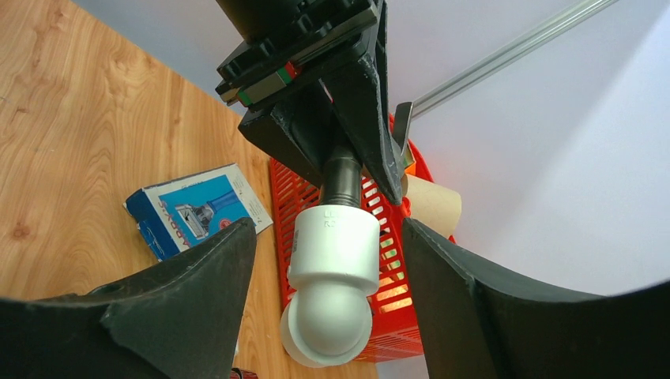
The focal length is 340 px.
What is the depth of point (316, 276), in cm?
12.8
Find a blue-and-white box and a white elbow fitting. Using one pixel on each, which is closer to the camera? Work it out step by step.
Blue-and-white box: pixel (182, 208), depth ≈ 40.3 cm
White elbow fitting: pixel (333, 268), depth ≈ 12.6 cm
Comparison: 12.6 < 40.3
Closer to the camera: white elbow fitting
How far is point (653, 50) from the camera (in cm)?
62.3
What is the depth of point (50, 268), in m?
0.29
